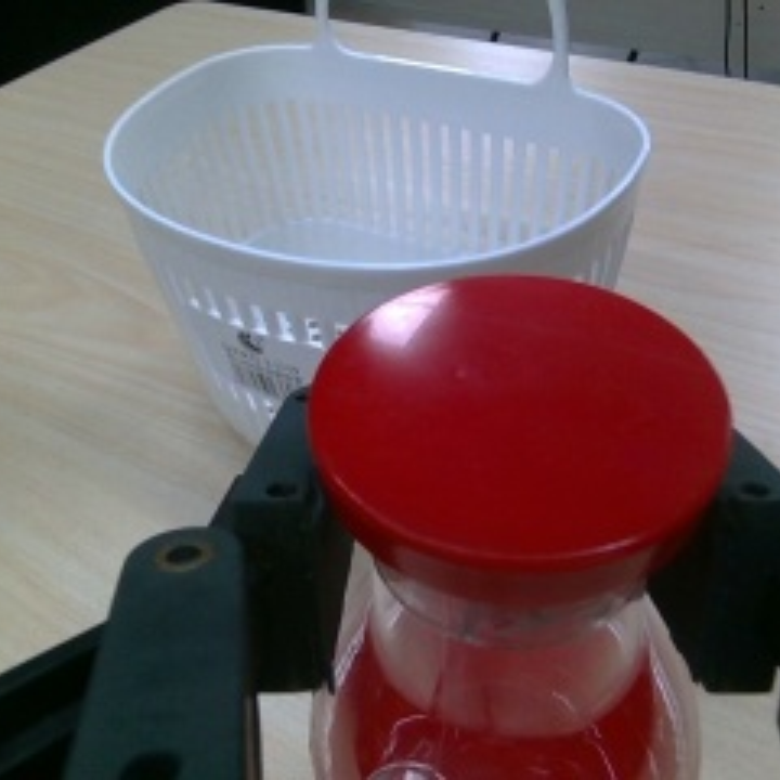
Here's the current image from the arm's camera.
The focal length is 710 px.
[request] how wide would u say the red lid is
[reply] I'd say 42 mm.
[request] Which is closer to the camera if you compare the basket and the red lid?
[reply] The red lid is closest.
